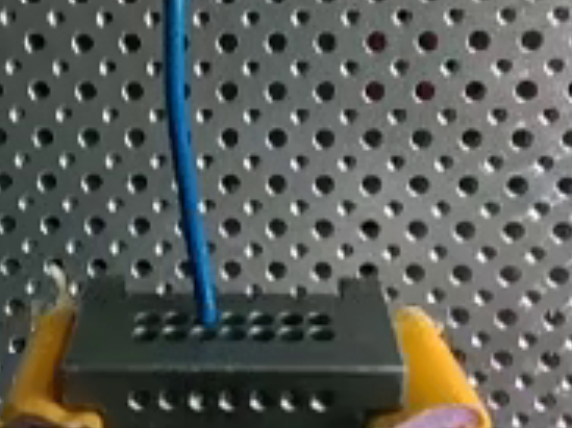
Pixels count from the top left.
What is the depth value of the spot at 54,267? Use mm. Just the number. 420
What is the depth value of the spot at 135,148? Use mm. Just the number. 399
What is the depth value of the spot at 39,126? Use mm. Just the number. 396
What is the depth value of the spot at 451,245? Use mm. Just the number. 411
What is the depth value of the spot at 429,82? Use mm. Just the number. 388
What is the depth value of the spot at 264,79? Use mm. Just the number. 388
